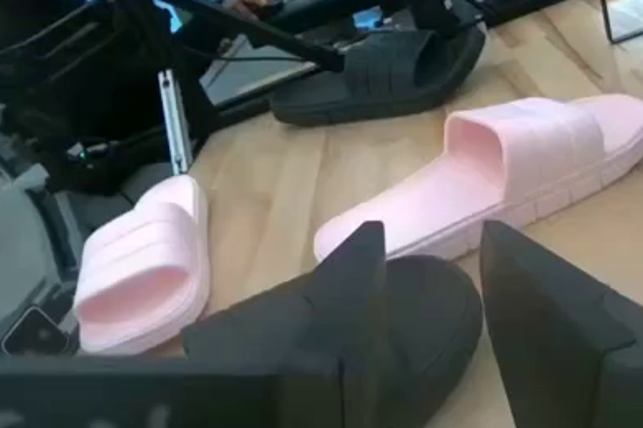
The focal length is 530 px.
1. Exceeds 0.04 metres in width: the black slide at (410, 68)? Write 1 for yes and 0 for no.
1
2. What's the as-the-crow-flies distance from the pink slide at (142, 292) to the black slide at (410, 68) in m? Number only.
0.319
